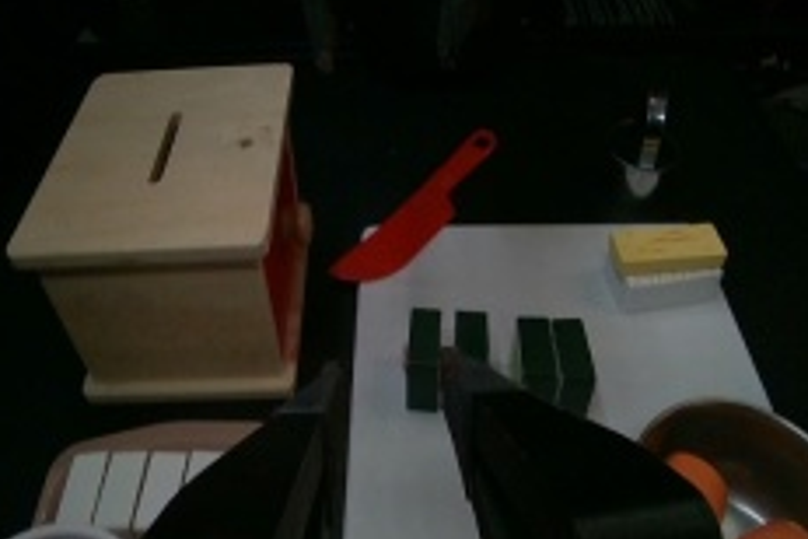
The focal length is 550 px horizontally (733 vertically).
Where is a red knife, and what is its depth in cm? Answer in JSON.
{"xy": [414, 204], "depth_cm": 46.6}
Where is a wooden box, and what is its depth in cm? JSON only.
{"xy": [173, 180], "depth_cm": 34.3}
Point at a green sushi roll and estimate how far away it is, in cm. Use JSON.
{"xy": [473, 334], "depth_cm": 34.3}
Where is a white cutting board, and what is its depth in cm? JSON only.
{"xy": [421, 519], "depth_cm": 31.9}
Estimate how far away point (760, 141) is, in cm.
50.3
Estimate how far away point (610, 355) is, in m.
0.374
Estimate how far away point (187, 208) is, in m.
0.328
